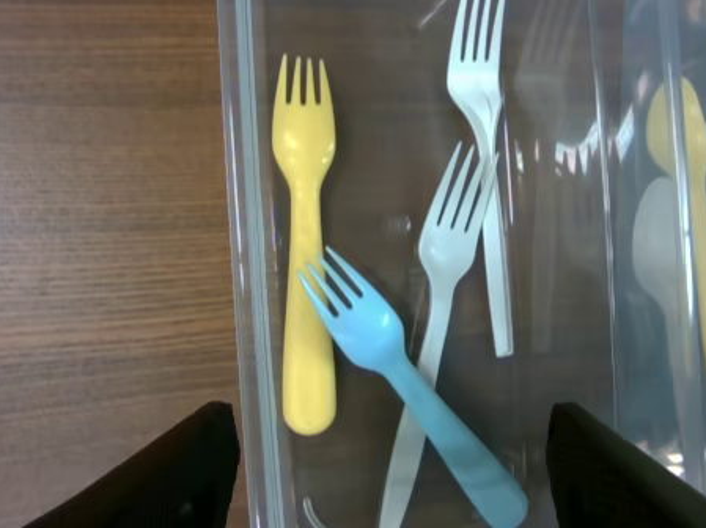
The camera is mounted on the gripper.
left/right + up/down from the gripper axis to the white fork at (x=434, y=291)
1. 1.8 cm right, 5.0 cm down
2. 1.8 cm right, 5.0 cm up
1
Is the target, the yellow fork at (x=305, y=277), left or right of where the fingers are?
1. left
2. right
1
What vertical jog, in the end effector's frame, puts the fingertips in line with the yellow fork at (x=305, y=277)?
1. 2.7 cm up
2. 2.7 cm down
2
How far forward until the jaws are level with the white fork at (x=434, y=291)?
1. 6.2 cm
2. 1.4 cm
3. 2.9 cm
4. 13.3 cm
4
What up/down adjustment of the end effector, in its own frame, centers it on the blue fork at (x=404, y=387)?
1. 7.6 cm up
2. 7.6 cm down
2
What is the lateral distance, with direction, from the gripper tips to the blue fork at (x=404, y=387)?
0.4 cm right
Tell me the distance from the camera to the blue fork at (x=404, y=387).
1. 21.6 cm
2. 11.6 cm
1
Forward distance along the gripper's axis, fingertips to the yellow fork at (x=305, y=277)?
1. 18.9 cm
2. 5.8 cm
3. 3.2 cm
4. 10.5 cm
4
